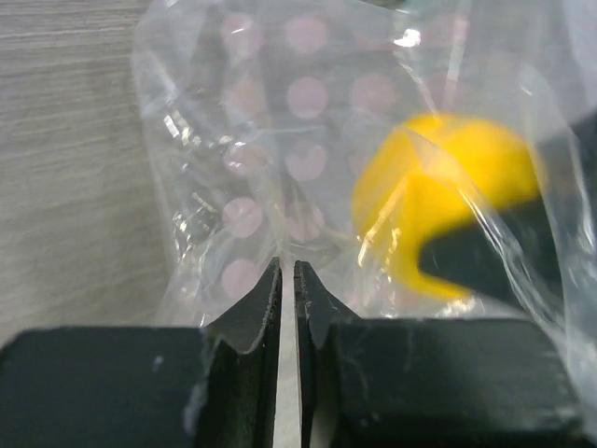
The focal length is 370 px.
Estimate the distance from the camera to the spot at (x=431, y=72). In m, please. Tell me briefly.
Roughly 0.339 m.
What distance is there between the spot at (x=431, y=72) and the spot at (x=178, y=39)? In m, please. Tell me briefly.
Somewhere around 0.227 m.
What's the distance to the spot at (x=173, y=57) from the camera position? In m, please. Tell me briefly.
Its depth is about 0.236 m.
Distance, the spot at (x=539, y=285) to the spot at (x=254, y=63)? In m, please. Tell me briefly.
0.225 m
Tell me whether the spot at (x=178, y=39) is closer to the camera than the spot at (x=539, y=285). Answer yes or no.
No
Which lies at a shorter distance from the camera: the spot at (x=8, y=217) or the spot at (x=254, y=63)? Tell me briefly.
The closer one is the spot at (x=8, y=217).
